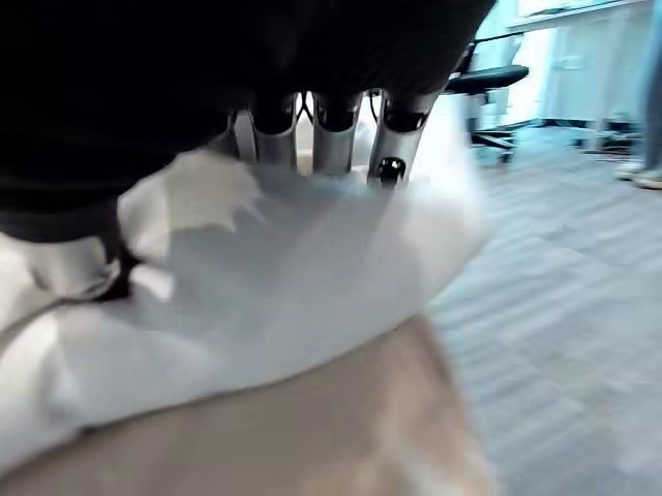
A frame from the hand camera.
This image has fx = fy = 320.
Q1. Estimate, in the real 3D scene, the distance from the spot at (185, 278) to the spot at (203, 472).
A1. 3in or so.

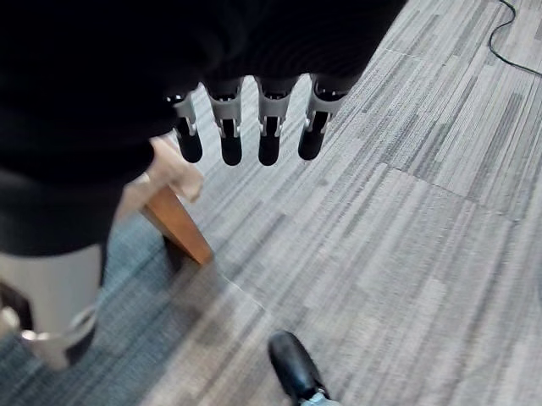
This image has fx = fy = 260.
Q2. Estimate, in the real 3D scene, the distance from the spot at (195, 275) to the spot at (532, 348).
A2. 29in or so.

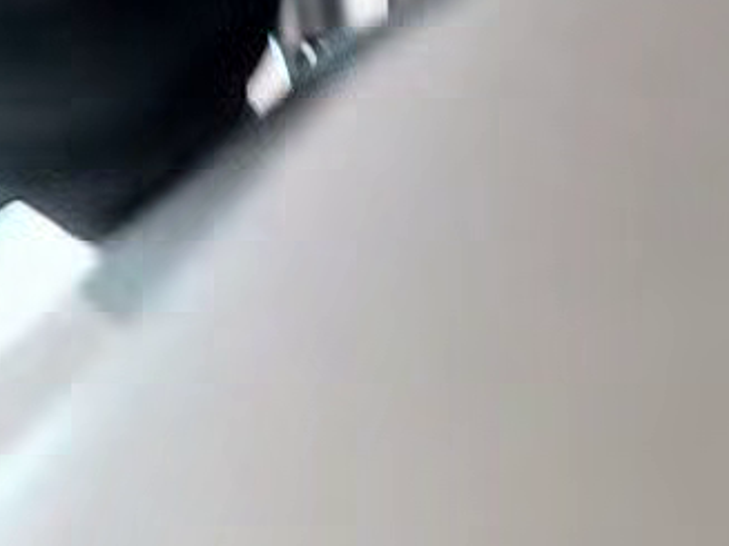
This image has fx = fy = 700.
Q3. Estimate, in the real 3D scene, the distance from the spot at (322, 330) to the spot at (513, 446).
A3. 1in or so.

